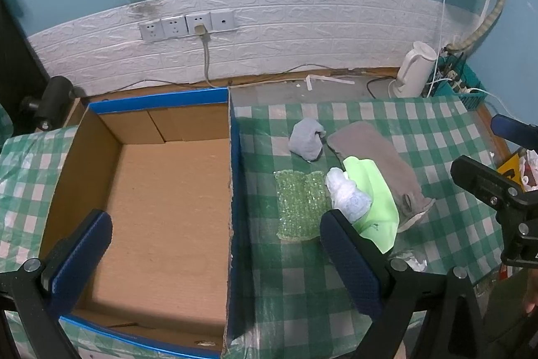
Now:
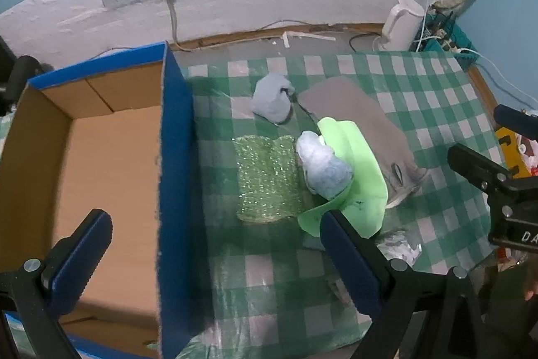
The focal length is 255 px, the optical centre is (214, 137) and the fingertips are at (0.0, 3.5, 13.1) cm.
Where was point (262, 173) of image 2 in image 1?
[298, 201]
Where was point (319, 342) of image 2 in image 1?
[341, 343]
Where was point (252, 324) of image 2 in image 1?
[286, 327]
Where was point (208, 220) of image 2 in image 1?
[253, 238]
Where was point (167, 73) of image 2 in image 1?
[231, 114]
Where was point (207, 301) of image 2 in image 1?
[250, 307]
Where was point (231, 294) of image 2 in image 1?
[270, 301]
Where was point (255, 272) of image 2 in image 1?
[290, 283]
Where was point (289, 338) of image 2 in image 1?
[317, 340]
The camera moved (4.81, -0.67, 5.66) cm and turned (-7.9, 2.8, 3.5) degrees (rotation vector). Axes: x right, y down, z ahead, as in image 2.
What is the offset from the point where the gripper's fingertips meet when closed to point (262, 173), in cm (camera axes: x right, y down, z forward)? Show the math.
In image 1: (298, 201)
Lens distortion: too large to triangulate
Depth ≈ 29.6 cm
Right of the camera = (x - centre x) × depth / focal length = (262 - 214) × 29.6 / 255 = 5.6 cm
Down from the camera = (y - centre y) × depth / focal length = (173 - 137) × 29.6 / 255 = 4.2 cm
From the fingertips = (right, down, depth) - fingertips = (5.6, 4.2, 29.6) - (0.0, 3.5, 13.1) = (5.6, 0.7, 16.5) cm
Would closing now pinch that exact spot? no
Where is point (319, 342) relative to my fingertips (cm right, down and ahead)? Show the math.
In image 1: (341, 343)
Lens distortion: too large to triangulate
Depth ≈ 18.9 cm
Right of the camera ≈ 11.2 cm
Down from the camera ≈ 21.9 cm
From the fingertips = (right, down, depth) - fingertips = (11.2, 21.9, 18.9) - (0.0, 3.5, 13.1) = (11.2, 18.4, 5.8) cm
Would closing now pinch that exact spot? no
